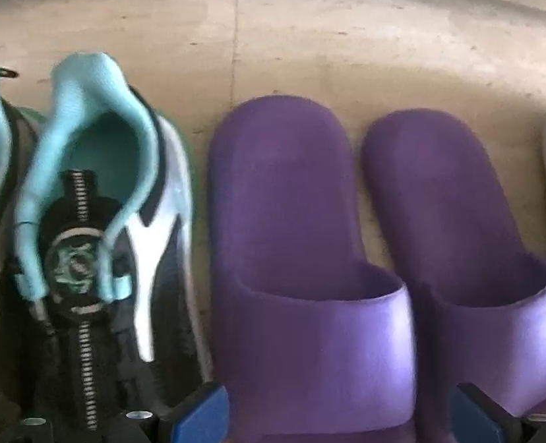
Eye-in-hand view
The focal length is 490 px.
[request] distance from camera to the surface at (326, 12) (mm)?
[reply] ~366 millimeters.
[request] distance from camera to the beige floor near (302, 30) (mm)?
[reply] ~358 millimeters.
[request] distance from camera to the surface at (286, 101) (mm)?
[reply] ~314 millimeters.
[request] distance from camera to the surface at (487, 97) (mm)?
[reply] ~358 millimeters.
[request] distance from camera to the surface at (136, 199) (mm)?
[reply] ~220 millimeters.
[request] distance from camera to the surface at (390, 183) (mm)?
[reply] ~306 millimeters.
